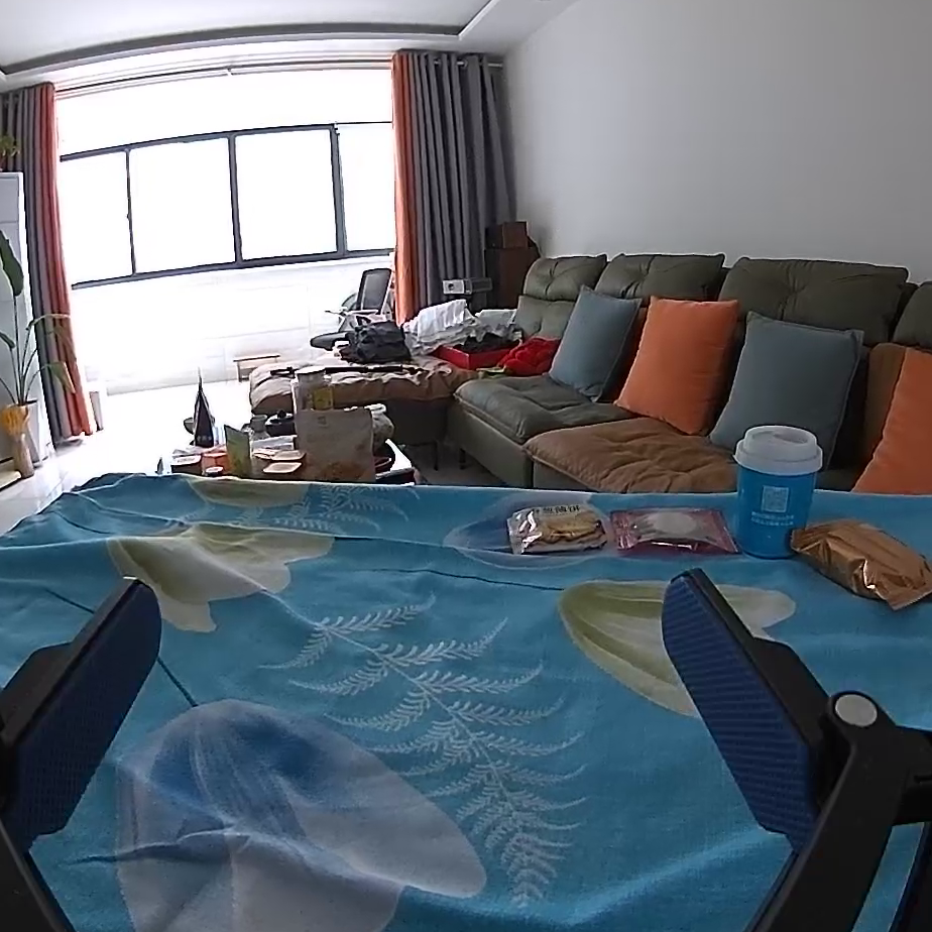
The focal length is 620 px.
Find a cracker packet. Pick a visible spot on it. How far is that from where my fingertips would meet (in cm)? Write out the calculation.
Where the fingertips would meet: pixel (414, 579), depth ~ 12.9 cm
Cracker packet: pixel (546, 530), depth ~ 40.8 cm
Ahead = object depth - fingertip depth = 40.8 - 12.9 = 27.9 cm
Right of the fingertips ~ 9.1 cm
Down from the fingertips ~ 4.5 cm
Straight-line distance = sqrt(ahead**2 + right**2 + down**2) = sqrt(27.9**2 + 9.1**2 + 4.5**2) = 29.7 cm
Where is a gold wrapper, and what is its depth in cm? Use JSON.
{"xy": [859, 557], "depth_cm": 29.9}
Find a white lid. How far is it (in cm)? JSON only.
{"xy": [787, 452], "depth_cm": 34.5}
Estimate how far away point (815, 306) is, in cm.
147.6
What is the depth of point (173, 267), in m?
4.61
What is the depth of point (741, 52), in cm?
178.6
